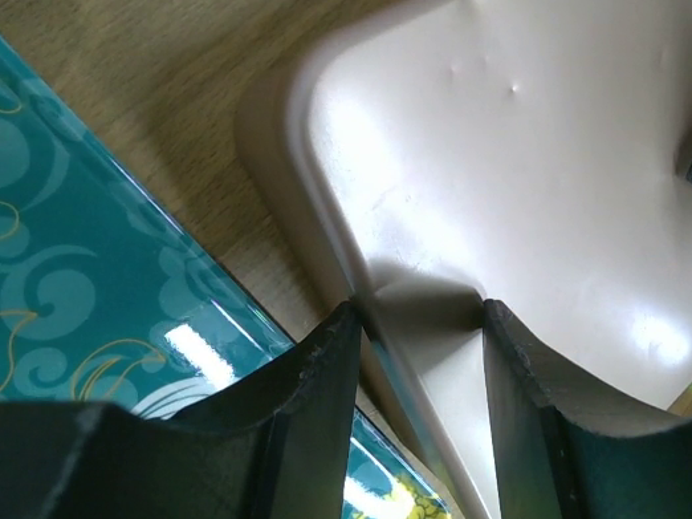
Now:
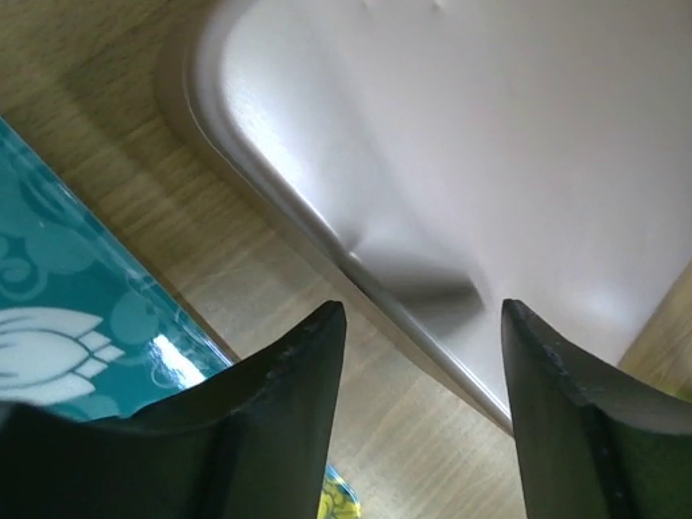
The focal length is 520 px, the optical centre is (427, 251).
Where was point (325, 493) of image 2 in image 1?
[417, 504]
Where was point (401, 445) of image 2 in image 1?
hidden
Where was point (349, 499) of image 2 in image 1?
[441, 510]
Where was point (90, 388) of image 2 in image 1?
hidden
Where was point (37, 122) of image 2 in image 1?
[196, 218]
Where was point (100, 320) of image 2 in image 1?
hidden
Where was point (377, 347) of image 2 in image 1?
hidden
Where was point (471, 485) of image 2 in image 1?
hidden
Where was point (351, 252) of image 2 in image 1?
moved
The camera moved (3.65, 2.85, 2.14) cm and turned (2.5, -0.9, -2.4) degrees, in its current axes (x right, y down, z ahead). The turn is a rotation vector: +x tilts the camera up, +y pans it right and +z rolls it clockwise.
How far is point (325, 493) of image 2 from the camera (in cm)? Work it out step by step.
Match in image 1: (417, 504)
Lens distortion: small
With the camera's turn undone = (417, 504) rotated by (-2.5, 0.9, 2.4) degrees = (414, 532)
Parallax in x = 414 − 325 = 89 px
Pixels from centre = 414 − 427 = -13 px
Depth = (focal length × move right − pixels from centre × move ahead) / parallax = (520 × 3.65 − (-13) × 2.14) / 89 = (1898 − (-27.82)) / 89 = 1925.82 / 89 = 21.6 cm
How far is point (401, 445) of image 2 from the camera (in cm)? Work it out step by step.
Match in image 1: hidden, so can't triangulate
Estimated depth ≈ 23.6 cm
